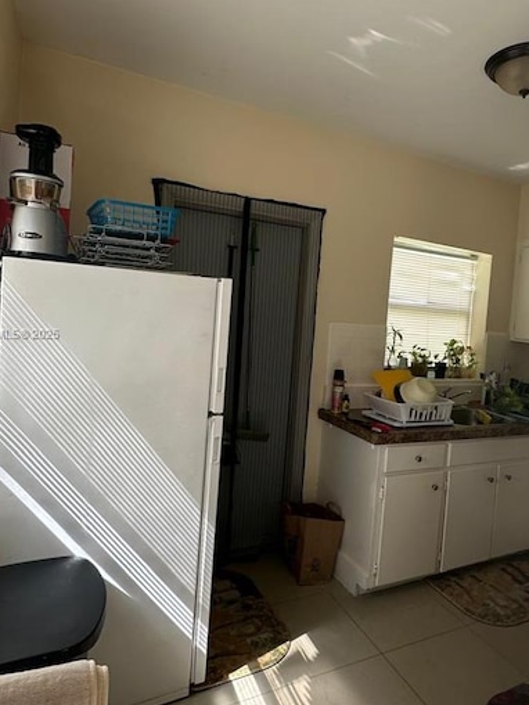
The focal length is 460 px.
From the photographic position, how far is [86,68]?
86.4 inches

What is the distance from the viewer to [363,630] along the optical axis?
2193 millimetres

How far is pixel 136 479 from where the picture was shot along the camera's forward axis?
1638 mm

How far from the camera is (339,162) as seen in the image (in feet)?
8.86

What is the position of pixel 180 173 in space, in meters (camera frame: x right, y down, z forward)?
(-0.41, -0.92, 2.41)

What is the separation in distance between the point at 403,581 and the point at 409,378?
1.10 m

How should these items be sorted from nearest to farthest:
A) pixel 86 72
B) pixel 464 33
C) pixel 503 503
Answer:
pixel 464 33 < pixel 86 72 < pixel 503 503

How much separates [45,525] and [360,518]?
1528 mm

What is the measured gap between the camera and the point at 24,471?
5.06 feet

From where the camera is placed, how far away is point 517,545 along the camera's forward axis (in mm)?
2775

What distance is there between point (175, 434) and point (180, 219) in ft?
4.14

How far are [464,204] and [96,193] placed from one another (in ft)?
7.64

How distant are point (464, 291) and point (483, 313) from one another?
0.22 metres

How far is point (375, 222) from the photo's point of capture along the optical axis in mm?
2830

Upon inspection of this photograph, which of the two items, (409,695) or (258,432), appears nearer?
(409,695)

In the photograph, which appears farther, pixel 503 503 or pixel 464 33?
pixel 503 503

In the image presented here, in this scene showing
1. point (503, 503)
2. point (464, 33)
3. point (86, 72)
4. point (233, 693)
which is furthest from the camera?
point (503, 503)

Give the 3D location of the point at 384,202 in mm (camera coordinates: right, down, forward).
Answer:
(778, -956, 2831)

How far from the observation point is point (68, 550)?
1.61m

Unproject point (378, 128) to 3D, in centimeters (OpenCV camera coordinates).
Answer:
(67, -129, 254)

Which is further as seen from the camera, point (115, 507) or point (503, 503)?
point (503, 503)

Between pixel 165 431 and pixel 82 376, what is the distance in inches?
12.7

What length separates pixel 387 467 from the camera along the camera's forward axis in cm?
232
